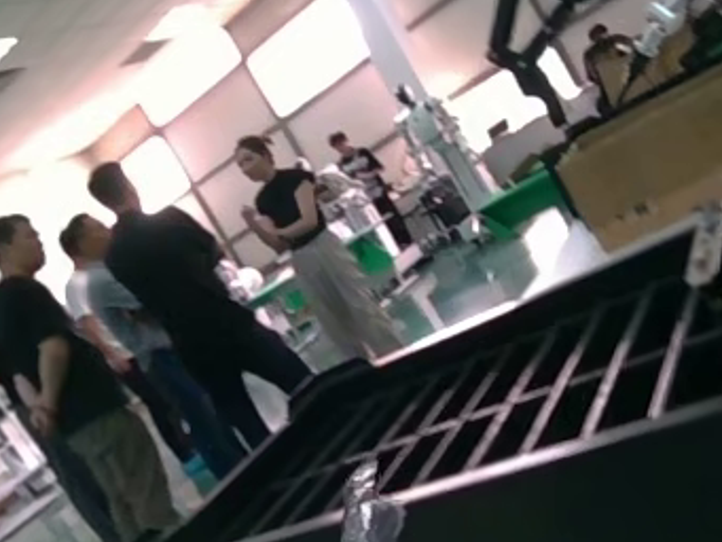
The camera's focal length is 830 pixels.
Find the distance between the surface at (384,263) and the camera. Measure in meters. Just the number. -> 6.484
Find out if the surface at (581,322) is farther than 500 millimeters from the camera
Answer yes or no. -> Yes
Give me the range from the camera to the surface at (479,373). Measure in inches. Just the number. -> 26.7
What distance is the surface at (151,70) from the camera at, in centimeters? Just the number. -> 795.1
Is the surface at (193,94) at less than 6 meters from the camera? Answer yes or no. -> No
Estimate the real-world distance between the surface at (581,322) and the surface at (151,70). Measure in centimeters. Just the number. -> 786.7
